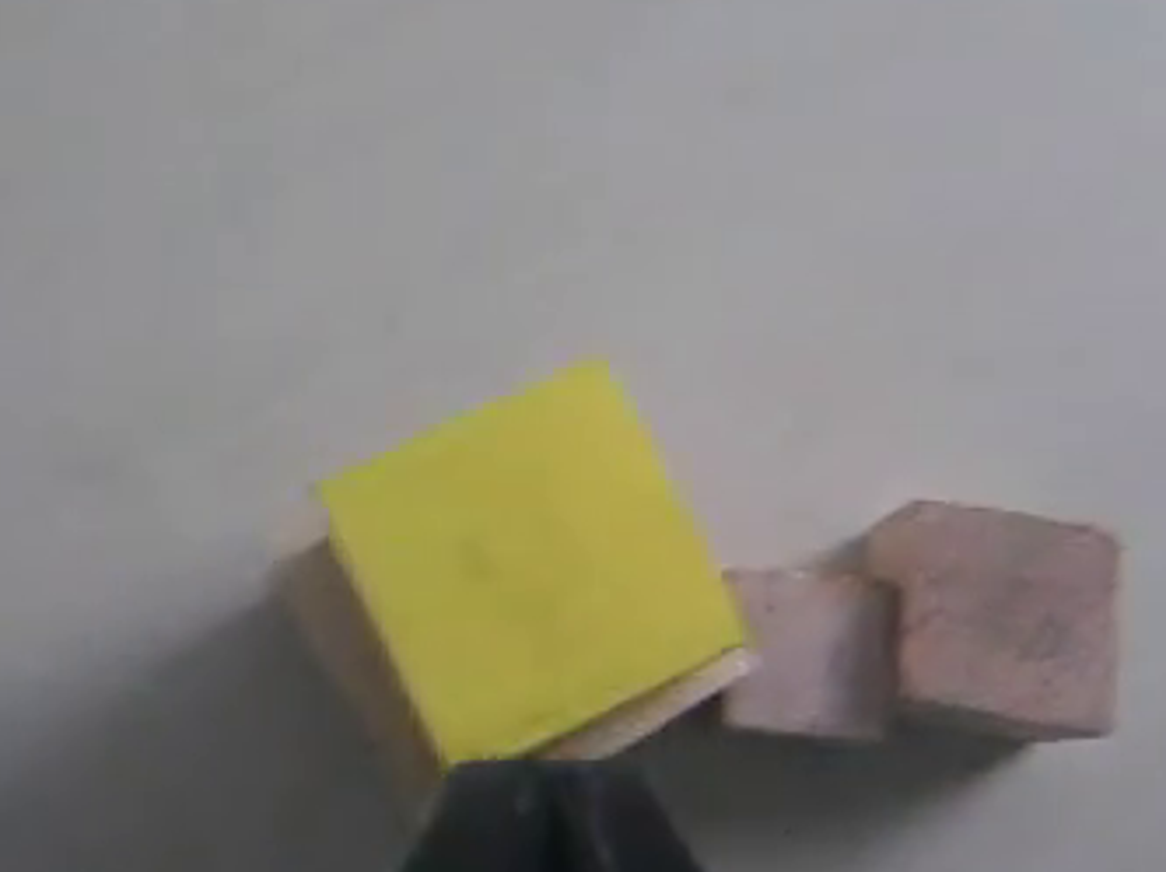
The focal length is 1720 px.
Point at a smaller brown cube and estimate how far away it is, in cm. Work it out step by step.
Pixel: (1010, 646)
Endpoints: (987, 729), (994, 508)
Span in the image = sqrt((994 - 987)**2 + (729 - 508)**2) = 221 px
Actual span ~ 5.0 cm
Depth = focal length * actual span / span in the image = 1720 * 5.0 / 221 = 38.9 cm
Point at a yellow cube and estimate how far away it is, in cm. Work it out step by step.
Pixel: (526, 558)
Endpoints: (382, 638), (678, 494)
Span in the image = sqrt((678 - 382)**2 + (638 - 494)**2) = 329 px
Actual span ~ 5.7 cm
Depth = focal length * actual span / span in the image = 1720 * 5.7 / 329 = 29.8 cm
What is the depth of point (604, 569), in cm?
29.8
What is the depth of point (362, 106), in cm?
46.6
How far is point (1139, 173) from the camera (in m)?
0.476
